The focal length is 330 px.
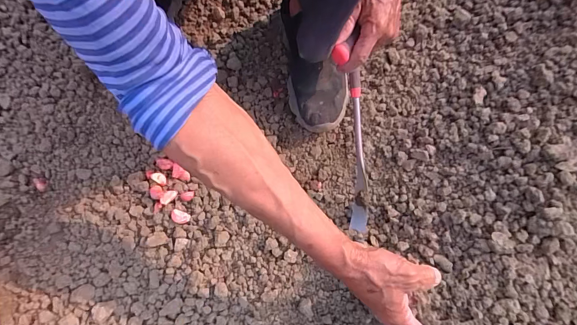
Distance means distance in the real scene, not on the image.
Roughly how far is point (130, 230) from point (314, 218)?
372 millimetres

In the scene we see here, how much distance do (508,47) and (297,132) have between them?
40.3 centimetres

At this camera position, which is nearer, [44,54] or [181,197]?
[181,197]

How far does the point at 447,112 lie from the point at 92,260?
65.4cm

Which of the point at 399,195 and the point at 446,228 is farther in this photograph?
the point at 399,195

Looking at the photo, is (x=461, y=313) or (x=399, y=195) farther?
(x=399, y=195)

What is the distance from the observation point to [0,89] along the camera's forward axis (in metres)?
0.619

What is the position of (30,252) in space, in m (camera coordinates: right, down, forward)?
(-0.431, 0.151, 0.548)

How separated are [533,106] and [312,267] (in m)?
0.436

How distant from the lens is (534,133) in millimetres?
483

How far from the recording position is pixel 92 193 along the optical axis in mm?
570

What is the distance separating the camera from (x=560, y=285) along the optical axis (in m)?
0.431

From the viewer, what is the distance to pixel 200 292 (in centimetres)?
52.6

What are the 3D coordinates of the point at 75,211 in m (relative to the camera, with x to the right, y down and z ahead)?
(-0.366, 0.084, 0.565)

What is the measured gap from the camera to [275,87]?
2.073 ft

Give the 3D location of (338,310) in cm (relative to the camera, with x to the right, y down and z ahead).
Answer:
(8.0, 23.8, 51.4)

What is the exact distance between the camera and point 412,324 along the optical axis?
34.2 cm

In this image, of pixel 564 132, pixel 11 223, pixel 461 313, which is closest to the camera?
pixel 461 313

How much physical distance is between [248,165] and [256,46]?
16.31 inches

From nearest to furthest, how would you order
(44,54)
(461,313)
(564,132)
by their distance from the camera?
(461,313)
(564,132)
(44,54)

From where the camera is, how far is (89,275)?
1.759 feet

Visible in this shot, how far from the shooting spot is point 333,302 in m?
0.519

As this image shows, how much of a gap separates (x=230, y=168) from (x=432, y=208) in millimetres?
350
